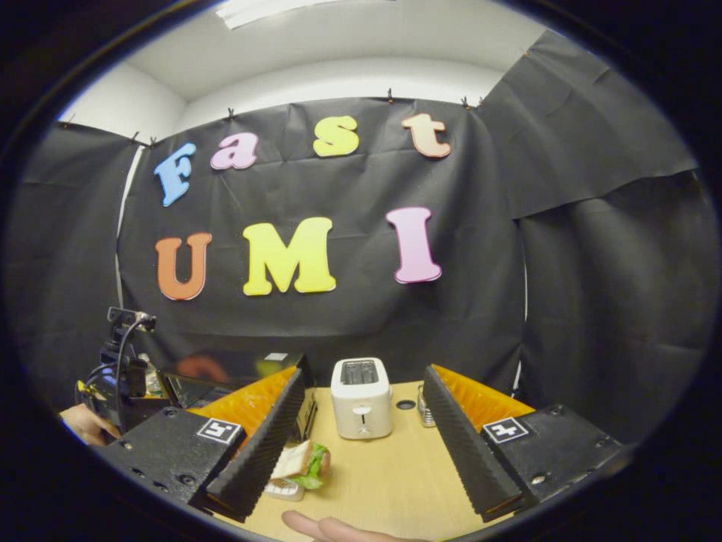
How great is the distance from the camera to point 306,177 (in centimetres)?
89.0

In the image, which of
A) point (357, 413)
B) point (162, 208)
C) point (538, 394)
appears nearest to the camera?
point (357, 413)

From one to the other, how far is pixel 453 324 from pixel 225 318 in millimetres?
869

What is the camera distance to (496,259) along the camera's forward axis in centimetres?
80.9

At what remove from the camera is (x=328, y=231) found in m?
0.864

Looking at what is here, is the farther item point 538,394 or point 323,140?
point 323,140

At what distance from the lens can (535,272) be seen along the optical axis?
2.306ft

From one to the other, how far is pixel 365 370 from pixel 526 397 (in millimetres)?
732

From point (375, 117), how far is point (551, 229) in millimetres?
924

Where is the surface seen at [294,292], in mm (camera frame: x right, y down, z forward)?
(-238, 87, 842)

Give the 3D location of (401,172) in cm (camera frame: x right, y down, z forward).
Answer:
(15.8, -43.6, 86.7)

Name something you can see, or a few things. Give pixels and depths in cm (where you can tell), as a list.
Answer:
- white toaster (361, 397): 40.0 cm
- wooden table (391, 474)
- sandwich (301, 460)

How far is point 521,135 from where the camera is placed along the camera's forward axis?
2.086 ft

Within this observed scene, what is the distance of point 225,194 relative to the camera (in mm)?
871

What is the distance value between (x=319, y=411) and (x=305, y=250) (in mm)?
609

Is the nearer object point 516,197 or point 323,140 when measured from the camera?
point 516,197

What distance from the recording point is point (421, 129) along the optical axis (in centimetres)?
89.0

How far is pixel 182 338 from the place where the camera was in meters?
0.799
